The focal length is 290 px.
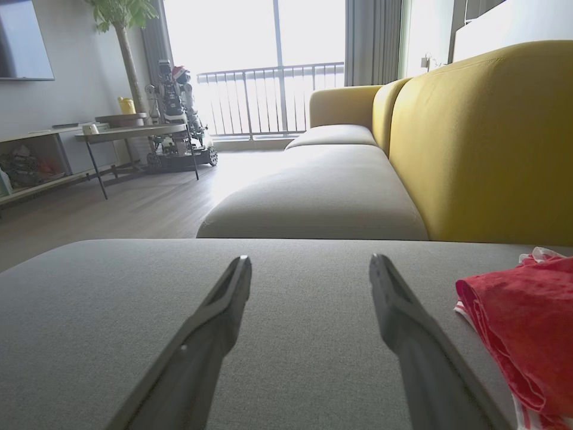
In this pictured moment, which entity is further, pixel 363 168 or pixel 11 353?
pixel 363 168

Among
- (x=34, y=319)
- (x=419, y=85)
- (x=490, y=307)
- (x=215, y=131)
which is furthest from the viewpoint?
(x=215, y=131)

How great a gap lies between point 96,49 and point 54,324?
142.02 inches

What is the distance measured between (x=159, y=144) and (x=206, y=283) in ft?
9.691

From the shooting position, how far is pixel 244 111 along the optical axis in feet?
12.301

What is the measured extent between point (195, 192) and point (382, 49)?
2.492 meters

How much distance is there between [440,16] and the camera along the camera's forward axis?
1607 millimetres

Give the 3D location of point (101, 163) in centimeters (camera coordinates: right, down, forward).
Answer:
(-156.6, -43.9, 256.7)

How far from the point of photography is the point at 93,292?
1.332 feet

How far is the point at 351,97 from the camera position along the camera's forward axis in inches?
96.20

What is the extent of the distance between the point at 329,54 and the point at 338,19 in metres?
0.361

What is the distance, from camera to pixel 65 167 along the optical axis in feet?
7.496

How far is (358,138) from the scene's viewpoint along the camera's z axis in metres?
1.626

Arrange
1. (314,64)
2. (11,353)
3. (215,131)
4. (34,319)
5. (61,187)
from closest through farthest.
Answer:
1. (11,353)
2. (34,319)
3. (61,187)
4. (314,64)
5. (215,131)

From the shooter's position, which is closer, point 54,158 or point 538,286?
point 538,286

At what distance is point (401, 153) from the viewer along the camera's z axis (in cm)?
107.1

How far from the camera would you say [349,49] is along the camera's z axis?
3163 millimetres

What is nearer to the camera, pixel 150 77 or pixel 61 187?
pixel 61 187

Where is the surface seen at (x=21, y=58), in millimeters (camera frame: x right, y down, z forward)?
(-2111, -1243, 2358)

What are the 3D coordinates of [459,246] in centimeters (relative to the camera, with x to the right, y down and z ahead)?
(26.7, 5.0, 43.7)

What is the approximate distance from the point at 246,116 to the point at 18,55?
7.065 ft

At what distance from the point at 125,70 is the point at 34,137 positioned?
1464mm

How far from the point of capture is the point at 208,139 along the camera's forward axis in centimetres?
307.2
